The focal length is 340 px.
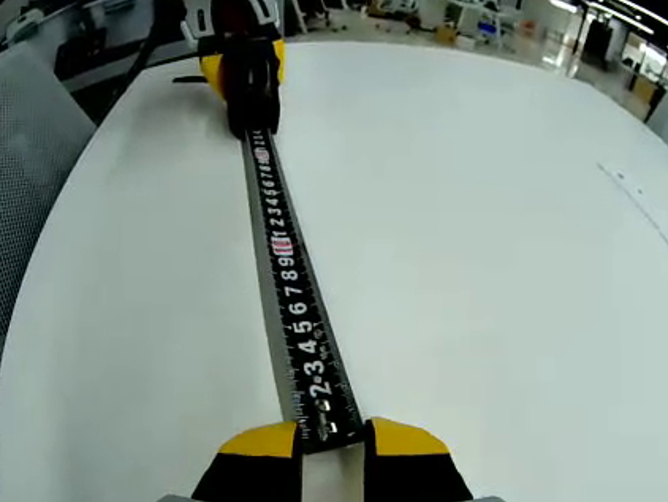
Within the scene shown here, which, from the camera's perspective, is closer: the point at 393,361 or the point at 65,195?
the point at 393,361

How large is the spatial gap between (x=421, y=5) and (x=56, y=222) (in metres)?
5.085

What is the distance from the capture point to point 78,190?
0.743 feet

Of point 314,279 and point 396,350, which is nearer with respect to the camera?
point 396,350

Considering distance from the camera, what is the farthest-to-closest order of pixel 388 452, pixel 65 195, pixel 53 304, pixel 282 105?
pixel 282 105 > pixel 65 195 > pixel 53 304 > pixel 388 452

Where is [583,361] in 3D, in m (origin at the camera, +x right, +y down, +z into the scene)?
(0.135, 0.060, 0.138)

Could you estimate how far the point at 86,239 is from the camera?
0.181 m

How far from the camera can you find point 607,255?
18.8 cm

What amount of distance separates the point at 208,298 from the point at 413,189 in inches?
6.02

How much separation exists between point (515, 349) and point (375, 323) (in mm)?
73

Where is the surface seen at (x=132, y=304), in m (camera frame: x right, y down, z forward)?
(-0.106, 0.028, 0.152)

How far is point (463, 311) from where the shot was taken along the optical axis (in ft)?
0.522

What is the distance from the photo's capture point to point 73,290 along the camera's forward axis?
154 millimetres

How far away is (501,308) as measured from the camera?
0.160 m

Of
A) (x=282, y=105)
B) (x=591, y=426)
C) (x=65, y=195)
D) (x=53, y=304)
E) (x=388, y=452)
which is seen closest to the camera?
(x=388, y=452)

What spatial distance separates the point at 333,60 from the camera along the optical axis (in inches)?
18.52

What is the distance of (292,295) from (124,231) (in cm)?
12.4

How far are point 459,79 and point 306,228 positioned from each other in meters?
0.399

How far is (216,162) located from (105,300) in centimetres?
14.3

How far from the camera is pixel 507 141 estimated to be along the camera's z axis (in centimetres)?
29.0

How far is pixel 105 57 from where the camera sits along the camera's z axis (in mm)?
874

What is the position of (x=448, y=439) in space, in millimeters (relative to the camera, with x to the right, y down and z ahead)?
(48, 78, 118)

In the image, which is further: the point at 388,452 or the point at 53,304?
the point at 53,304
